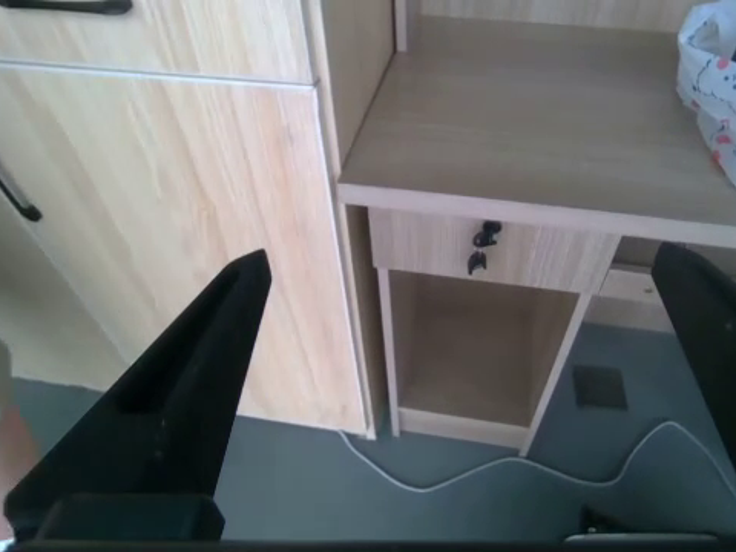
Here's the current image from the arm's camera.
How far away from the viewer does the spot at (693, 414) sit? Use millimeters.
Close to 1032mm.

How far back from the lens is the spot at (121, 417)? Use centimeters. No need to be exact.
8cm from the camera.

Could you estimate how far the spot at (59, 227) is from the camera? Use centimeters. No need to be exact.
Estimated at 70cm.

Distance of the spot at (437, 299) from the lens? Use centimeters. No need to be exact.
The spot at (437, 299) sits about 112cm away.

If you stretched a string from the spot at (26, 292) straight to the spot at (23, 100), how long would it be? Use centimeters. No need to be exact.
It comes to 39cm.

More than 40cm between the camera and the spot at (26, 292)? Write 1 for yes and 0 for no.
1

